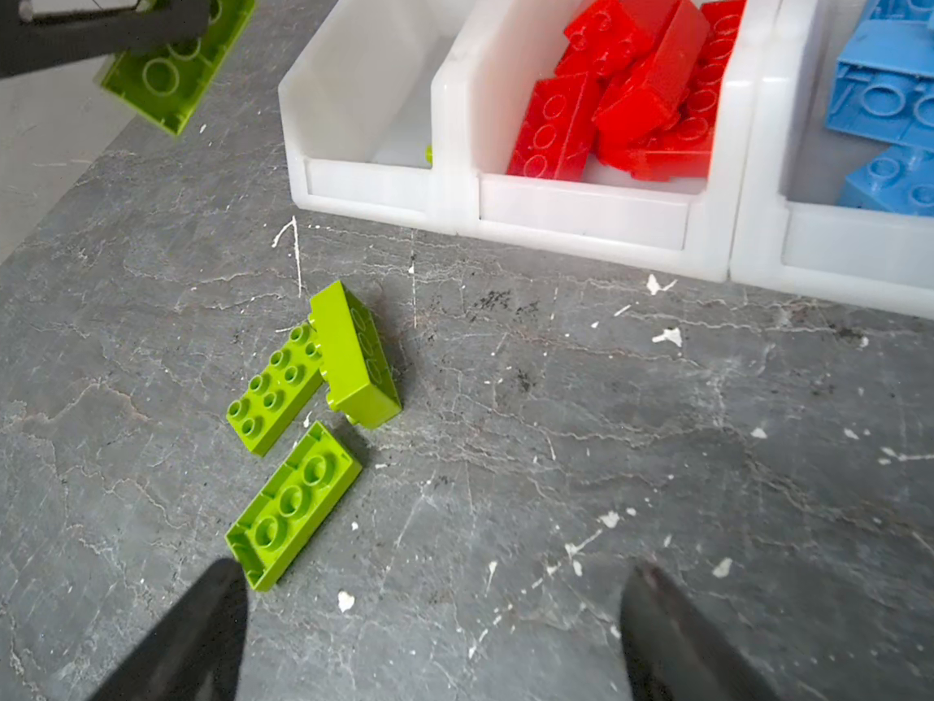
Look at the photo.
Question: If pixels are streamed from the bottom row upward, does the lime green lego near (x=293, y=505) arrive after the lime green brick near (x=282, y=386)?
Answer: no

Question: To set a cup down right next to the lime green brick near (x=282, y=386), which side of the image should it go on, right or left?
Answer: left

